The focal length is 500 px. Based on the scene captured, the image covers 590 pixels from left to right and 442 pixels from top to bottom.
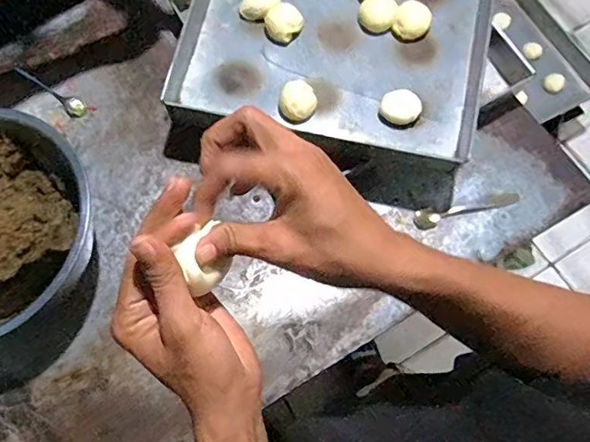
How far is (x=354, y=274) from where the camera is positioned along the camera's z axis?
0.315 m

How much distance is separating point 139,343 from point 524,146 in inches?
30.11

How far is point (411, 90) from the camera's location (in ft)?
2.673

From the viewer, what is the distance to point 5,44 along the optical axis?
2.961ft

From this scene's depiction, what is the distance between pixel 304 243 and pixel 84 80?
0.736 m

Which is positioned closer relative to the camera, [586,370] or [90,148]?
[586,370]

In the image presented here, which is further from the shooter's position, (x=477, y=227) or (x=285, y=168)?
(x=477, y=227)

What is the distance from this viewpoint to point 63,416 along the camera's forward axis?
68.7cm

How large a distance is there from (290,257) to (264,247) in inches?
0.70

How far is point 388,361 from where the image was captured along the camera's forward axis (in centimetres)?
94.4

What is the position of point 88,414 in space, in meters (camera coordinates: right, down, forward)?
(-0.308, 0.288, 0.696)

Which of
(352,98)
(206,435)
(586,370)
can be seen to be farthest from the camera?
(352,98)

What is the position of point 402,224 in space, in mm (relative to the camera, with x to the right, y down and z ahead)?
(168, 7, 817)

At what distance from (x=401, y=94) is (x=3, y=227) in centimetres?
61.8

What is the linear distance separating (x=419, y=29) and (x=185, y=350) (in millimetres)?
716

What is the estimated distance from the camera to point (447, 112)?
81.7 centimetres

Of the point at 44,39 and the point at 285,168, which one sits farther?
the point at 44,39

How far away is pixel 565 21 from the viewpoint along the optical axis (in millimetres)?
1828

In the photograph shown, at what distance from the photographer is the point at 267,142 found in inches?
12.97

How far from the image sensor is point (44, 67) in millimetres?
879

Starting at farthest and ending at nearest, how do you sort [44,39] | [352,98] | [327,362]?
1. [44,39]
2. [352,98]
3. [327,362]

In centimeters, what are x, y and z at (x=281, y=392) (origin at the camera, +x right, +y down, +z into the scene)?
(-2.2, 25.2, 71.3)

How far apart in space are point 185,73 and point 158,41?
5.78 inches
